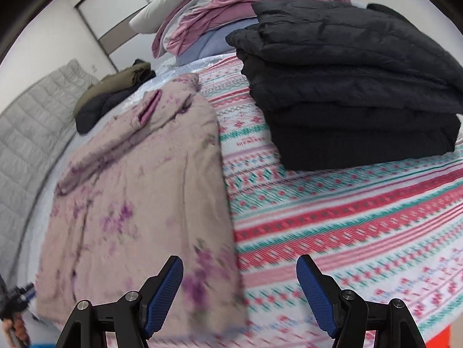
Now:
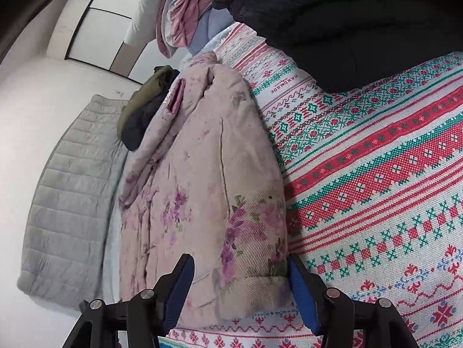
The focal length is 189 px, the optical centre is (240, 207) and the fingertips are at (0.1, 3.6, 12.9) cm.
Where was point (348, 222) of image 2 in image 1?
[273, 272]
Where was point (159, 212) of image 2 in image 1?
[99, 216]
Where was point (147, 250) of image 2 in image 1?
[79, 251]
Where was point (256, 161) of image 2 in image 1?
[215, 211]
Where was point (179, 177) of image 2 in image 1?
[129, 191]
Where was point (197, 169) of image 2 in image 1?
[151, 191]
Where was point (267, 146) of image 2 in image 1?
[225, 199]
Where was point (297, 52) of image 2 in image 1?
[276, 129]
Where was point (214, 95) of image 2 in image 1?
[187, 126]
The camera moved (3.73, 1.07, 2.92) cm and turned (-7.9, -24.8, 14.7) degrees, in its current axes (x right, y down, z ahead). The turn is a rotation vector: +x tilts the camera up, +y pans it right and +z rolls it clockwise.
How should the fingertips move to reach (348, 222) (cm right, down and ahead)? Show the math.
Same point in image 1: (273, 272)
Lens distortion: too large to triangulate
Depth by eye ≈ 11.5 cm
Right of the camera ≈ 7.4 cm
Down from the camera ≈ 1.1 cm
Offset = (right, down, depth) - fingertips = (7.4, 1.1, 11.5) - (0.1, 3.6, 12.9) = (7.3, -2.5, -1.4) cm
Between the fingers? no
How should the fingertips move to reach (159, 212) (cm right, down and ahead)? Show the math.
Same point in image 1: (99, 216)
Lens distortion: too large to triangulate
Depth by eye ≈ 32.0 cm
Right of the camera ≈ -14.8 cm
Down from the camera ≈ 1.0 cm
Offset = (right, down, depth) - fingertips = (-14.8, 1.0, 32.0) - (0.1, 3.6, 12.9) = (-14.9, -2.6, 19.1) cm
Between the fingers? no
